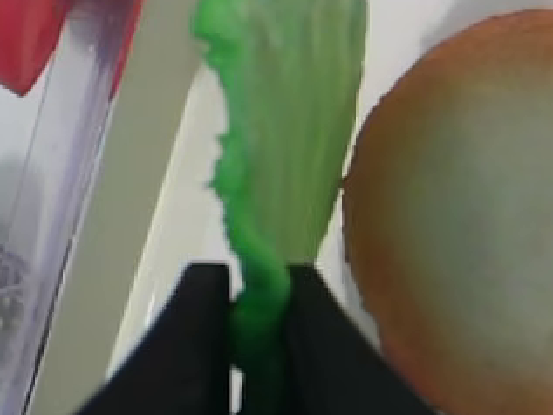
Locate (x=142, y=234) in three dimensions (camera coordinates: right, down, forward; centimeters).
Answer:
(-4.2, 0.8, 26.3)

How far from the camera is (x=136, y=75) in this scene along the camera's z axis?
23.8 cm

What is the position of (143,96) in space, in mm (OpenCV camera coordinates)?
(-38, -32, 243)

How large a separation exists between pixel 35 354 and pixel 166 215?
0.186 feet

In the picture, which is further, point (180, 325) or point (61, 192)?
point (61, 192)

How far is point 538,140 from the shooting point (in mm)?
187

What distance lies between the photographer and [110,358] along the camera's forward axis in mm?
276

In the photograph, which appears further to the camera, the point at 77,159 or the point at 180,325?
the point at 77,159

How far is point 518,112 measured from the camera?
7.44 inches

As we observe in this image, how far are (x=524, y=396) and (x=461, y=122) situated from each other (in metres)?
0.062

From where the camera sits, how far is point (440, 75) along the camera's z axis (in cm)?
19.7

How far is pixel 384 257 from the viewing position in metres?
0.207

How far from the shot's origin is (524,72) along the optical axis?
0.617 ft

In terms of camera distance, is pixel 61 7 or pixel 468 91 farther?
pixel 61 7

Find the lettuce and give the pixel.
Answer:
[283,88]

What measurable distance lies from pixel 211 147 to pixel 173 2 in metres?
0.044

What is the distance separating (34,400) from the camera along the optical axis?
260 millimetres

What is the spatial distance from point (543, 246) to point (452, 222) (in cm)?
2.0
